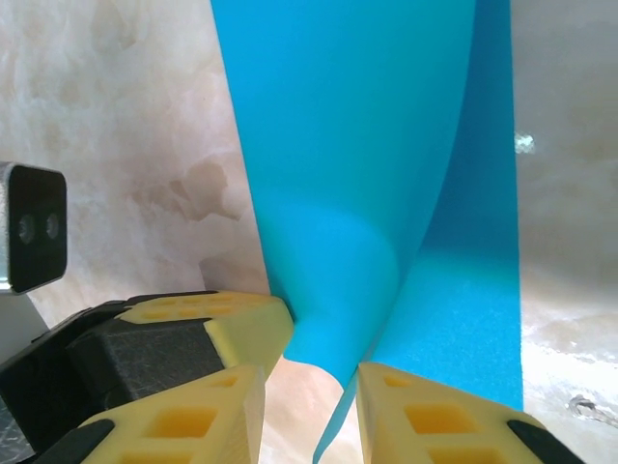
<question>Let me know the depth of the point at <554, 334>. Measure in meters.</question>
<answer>around 0.107 m</answer>
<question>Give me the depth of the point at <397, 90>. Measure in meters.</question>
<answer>around 0.111 m</answer>
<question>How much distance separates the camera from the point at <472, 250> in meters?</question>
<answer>around 0.112 m</answer>
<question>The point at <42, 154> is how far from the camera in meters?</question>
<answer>around 0.251 m</answer>
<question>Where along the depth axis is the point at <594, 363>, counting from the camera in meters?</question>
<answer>around 0.104 m</answer>
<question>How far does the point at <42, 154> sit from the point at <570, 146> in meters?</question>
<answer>around 0.291 m</answer>
